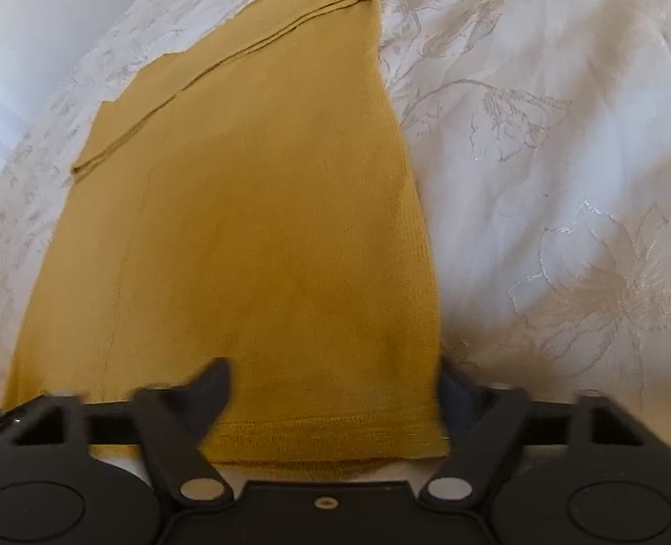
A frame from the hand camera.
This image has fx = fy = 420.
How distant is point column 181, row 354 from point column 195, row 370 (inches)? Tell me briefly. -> Going straight from point column 195, row 370 to point column 181, row 354 covers 0.6 inches.
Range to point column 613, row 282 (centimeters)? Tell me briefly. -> The distance between the lens and point column 613, row 282 is 11.2 centimeters.
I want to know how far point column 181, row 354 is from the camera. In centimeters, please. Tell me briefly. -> The distance from the camera to point column 181, row 354 is 19.4 centimeters.
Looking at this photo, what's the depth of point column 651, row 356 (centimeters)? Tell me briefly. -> The estimated depth of point column 651, row 356 from the camera is 9.5 centimeters.
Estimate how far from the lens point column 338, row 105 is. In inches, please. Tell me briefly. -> The distance from the camera to point column 338, row 105 is 8.6 inches.
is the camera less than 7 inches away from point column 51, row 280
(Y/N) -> N
